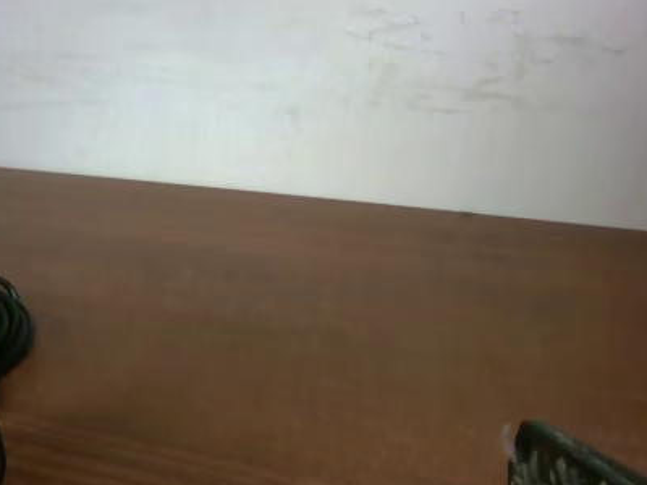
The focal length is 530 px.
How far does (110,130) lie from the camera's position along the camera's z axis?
0.617 metres

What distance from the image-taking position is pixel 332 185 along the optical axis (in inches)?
24.91

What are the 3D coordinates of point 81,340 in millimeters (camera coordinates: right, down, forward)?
(-179, 73, 370)

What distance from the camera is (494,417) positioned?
1.145 ft

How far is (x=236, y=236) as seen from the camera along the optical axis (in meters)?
0.536

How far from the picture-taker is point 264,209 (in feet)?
1.961

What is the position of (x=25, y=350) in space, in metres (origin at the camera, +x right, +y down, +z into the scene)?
(-0.210, 0.076, 0.346)

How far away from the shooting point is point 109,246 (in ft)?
1.624

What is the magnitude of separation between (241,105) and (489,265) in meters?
0.316

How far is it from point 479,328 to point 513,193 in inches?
9.56

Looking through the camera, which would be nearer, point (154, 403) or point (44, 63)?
point (154, 403)

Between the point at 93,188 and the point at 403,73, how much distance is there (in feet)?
1.259

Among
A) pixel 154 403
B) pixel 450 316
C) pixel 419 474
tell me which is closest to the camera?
pixel 419 474

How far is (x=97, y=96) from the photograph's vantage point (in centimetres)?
59.9

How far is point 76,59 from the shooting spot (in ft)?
1.906

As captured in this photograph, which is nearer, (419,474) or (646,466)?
(419,474)

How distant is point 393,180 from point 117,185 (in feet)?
1.098

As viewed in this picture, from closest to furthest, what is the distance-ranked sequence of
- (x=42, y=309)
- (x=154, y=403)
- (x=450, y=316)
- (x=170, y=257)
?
(x=154, y=403), (x=42, y=309), (x=450, y=316), (x=170, y=257)

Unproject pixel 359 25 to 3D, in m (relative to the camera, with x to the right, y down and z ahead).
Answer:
(0.036, -0.224, 0.550)

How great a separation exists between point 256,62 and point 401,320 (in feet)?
1.068

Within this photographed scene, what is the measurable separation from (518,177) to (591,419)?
0.320 meters

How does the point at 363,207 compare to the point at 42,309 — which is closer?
the point at 42,309

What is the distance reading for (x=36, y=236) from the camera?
498mm
